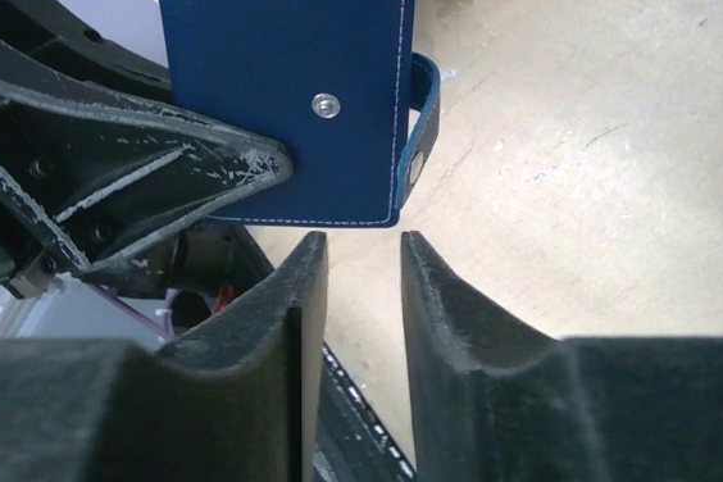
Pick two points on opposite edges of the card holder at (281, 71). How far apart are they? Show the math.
Actual size ≈ 8.6 cm
Edge pixels: (171, 71), (437, 71)
Size in the image = 437 - 171 = 266 px
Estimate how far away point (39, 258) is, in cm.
18.4
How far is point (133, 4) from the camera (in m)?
0.678
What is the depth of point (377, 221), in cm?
20.2
